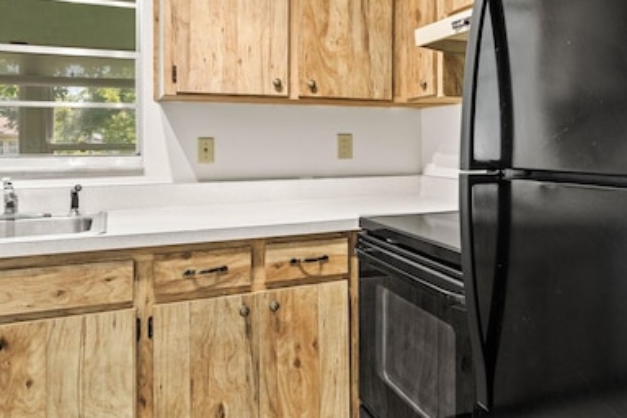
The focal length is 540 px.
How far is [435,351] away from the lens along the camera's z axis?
1.45 meters

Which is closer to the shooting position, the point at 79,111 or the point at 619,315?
the point at 619,315

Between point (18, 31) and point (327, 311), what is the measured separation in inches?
69.0

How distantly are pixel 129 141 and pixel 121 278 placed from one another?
3.02 feet

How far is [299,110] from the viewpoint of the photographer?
2.66m

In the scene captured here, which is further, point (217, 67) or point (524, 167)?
point (217, 67)

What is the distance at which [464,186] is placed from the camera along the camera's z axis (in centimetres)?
103

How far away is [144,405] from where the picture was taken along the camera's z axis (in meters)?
1.84

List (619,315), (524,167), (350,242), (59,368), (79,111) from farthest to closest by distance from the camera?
(79,111)
(350,242)
(59,368)
(524,167)
(619,315)

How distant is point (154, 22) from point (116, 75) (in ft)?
0.98

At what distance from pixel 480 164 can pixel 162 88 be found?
5.34ft

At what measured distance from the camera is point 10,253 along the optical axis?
5.38ft

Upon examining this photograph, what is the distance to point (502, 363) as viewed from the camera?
40.4 inches

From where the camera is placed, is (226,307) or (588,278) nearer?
(588,278)

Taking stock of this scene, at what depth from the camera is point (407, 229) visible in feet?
5.27

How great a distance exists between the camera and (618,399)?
0.77 meters

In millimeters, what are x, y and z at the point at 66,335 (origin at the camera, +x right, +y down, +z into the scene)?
(-748, 381, 1732)

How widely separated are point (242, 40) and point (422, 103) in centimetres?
92

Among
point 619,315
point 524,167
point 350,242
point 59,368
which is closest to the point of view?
point 619,315

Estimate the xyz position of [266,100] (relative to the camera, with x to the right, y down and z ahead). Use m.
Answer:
(-0.20, -0.48, 2.35)

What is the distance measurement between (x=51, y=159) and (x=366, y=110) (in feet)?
4.89

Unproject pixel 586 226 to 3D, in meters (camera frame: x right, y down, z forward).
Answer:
(0.43, 0.03, 0.81)

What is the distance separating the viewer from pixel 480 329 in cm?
105
